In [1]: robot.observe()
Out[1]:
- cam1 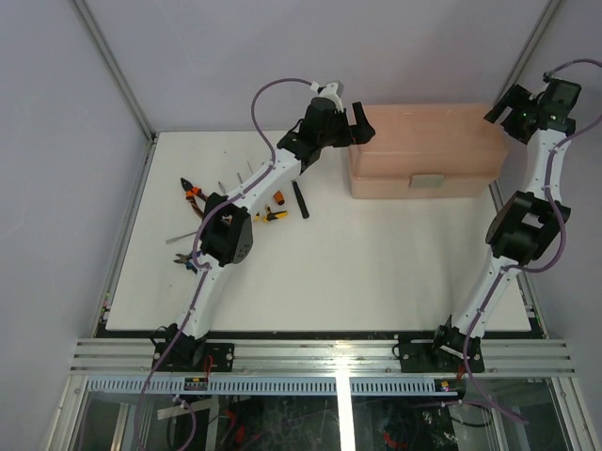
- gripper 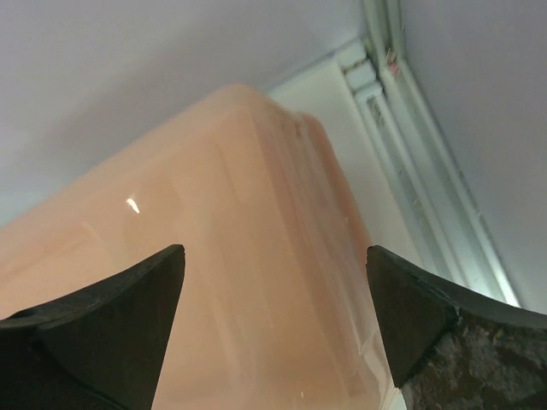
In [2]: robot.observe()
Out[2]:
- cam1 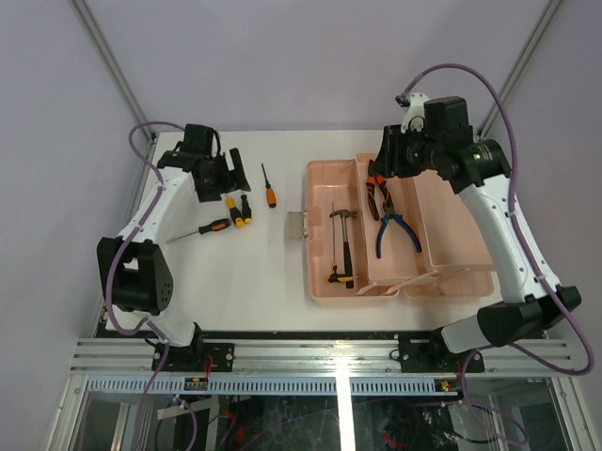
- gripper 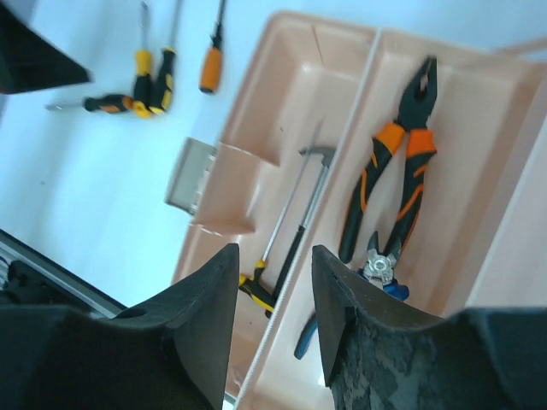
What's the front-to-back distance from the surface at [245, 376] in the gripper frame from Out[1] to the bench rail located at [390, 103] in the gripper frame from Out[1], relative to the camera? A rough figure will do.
188 millimeters.
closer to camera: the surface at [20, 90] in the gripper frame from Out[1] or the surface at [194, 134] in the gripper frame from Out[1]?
The surface at [194, 134] in the gripper frame from Out[1].
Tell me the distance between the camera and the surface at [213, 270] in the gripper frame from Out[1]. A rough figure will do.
173 millimeters.
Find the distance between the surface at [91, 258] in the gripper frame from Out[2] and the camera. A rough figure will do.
576 millimeters.
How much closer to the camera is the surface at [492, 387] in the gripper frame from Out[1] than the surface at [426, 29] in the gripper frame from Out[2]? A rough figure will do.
359 millimeters.
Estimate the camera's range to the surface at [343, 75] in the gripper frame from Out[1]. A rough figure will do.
369 millimeters.
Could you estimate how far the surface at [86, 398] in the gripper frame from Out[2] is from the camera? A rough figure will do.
38 millimeters.
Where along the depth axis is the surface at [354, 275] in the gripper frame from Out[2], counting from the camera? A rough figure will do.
104 millimeters.
